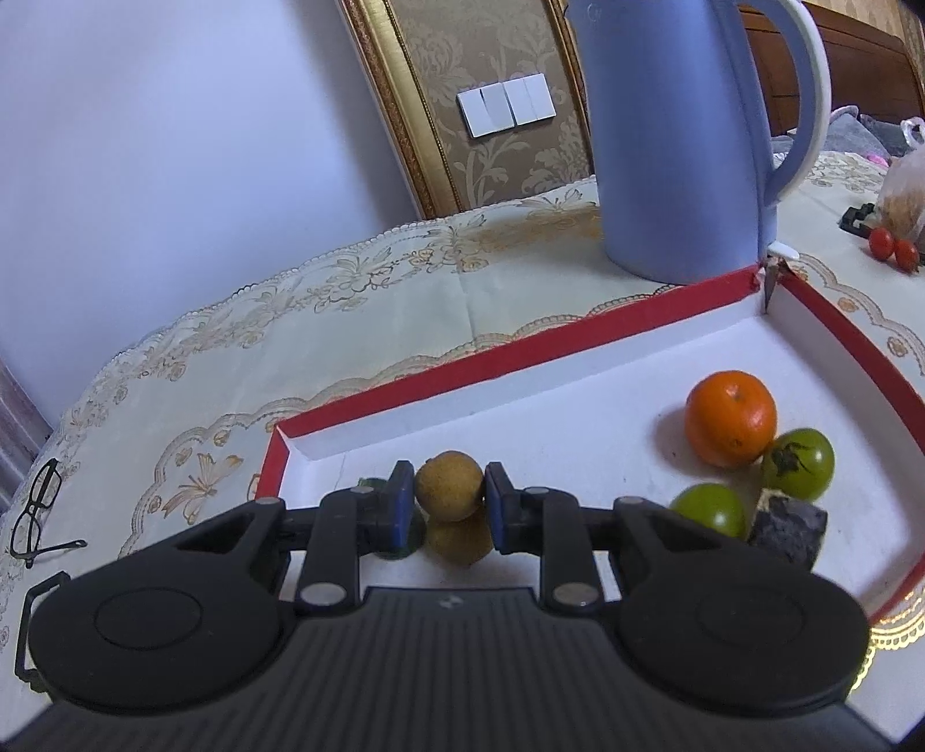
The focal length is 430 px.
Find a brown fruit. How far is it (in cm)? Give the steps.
Location: (448, 484)
Edges: (448, 450), (448, 522)
Apparent size = 522 - 450 = 72 px
True size ≈ 2.4 cm
Depth = focal length × true size / apparent size = 430 × 2.4 / 72 = 14.3 cm
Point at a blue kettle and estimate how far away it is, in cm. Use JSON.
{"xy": [692, 189], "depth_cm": 23.2}
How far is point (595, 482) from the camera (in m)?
0.182
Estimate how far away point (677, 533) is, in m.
0.076
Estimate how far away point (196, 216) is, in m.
0.731
